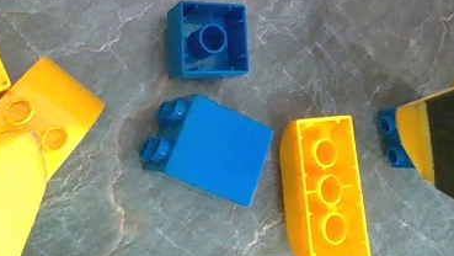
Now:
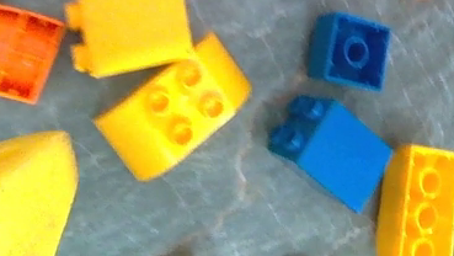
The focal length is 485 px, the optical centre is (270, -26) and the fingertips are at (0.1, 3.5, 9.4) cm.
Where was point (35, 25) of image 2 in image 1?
out of view
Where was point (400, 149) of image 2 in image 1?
[288, 128]
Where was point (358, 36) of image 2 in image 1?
[215, 22]
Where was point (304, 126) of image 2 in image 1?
[169, 131]
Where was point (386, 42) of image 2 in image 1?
[245, 20]
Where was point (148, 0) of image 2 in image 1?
out of view
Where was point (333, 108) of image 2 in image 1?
[197, 102]
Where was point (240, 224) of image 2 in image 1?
out of view
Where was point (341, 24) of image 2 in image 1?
[187, 12]
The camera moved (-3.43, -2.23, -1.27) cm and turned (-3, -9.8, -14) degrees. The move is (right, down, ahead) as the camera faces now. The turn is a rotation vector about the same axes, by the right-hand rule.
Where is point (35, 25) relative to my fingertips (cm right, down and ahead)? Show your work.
In image 1: out of view, so can't triangulate
Estimated depth: about 18.5 cm
Right of the camera = (x - centre x) * depth / focal length = (35 - 270) * 18.5 / 485 = -9.0 cm
Down from the camera = (y - centre y) * depth / focal length = (25 - (-26)) * 18.5 / 485 = 1.9 cm
Offset = (right, down, depth) - fingertips = (-9.0, 1.9, 18.5) - (0.1, 3.5, 9.4) = (-9.1, -1.6, 9.1) cm
Between the fingers? no
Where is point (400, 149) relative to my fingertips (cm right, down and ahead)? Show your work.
In image 1: (288, 128)
Lens distortion: small
With the camera's turn undone = (288, 128) rotated by (3, 9.8, 14) degrees = (336, 113)
Shift in x = 336 - 400 = -64 px
Pixels from centre = 336 - 270 = 66 px
Depth = (focal length * move right - pixels from centre * move ahead) / shift = (485 * (-3.43) - 66 * (-1.27)) / (-64) = (-1663.55 - (-83.82)) / (-64) = -1579.73 / (-64) = 24.7 cm
Right of the camera = (x - centre x) * depth / focal length = (400 - 270) * 24.7 / 485 = 6.6 cm
Down from the camera = (y - centre y) * depth / focal length = (149 - (-26)) * 24.7 / 485 = 8.9 cm
Offset = (right, down, depth) - fingertips = (6.6, 8.9, 24.7) - (0.1, 3.5, 9.4) = (6.5, 5.4, 15.3) cm
Between the fingers? no
